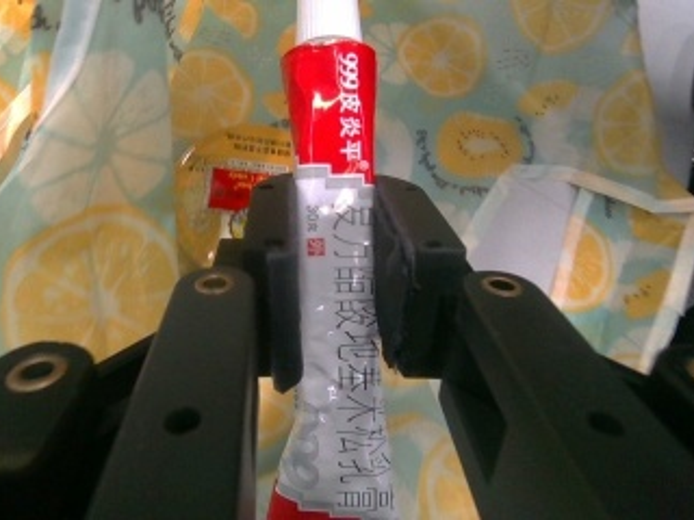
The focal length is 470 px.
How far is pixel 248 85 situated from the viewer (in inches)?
8.94

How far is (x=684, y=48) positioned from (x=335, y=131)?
340mm

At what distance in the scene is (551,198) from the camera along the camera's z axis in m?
0.257

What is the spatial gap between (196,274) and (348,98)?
43mm

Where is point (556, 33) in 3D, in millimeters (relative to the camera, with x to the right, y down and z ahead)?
(101, -111, 239)

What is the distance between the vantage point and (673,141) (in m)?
0.296

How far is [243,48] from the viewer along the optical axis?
0.232 meters

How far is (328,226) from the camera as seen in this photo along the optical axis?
0.291 feet

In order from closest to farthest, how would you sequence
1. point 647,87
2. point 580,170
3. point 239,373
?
point 239,373, point 647,87, point 580,170

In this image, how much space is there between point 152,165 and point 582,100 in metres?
0.215

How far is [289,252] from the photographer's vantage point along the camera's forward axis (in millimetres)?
81

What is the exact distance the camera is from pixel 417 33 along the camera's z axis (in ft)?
0.869

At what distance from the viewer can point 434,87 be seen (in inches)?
10.11

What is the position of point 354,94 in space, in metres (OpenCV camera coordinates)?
(0.001, -0.032, 0.090)

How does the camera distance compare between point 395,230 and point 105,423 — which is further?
point 395,230

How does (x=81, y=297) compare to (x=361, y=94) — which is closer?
(x=361, y=94)

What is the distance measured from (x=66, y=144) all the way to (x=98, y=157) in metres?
0.010
